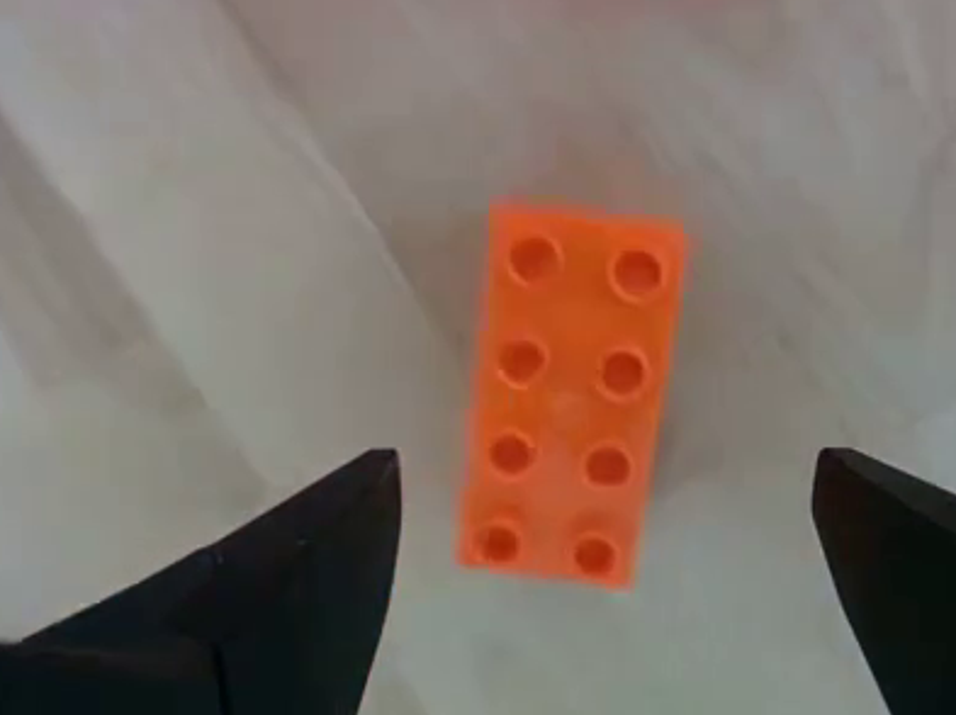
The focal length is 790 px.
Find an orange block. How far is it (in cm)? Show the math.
Location: (577, 390)
Edges: (548, 577), (590, 213)
Size in the image = √((590 − 548)² + (577 − 213)²) = 366 px
Real size ≈ 6.3 cm
Depth = focal length × real size ÷ size in the image = 790 × 6.3 ÷ 366 = 13.6 cm
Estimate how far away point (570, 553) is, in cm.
13.5
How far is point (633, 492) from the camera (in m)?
0.13
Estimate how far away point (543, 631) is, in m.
0.17
